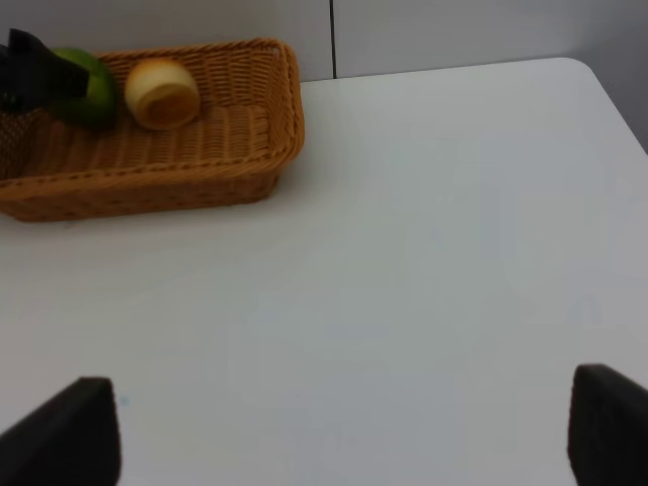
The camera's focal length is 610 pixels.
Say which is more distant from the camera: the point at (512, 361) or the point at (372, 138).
point at (372, 138)

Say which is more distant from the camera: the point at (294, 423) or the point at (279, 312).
point at (279, 312)

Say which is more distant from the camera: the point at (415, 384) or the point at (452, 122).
point at (452, 122)

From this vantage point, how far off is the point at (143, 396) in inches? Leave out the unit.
16.2

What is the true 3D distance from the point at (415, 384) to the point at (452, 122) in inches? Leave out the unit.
11.6

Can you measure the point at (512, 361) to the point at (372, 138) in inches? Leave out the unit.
10.5

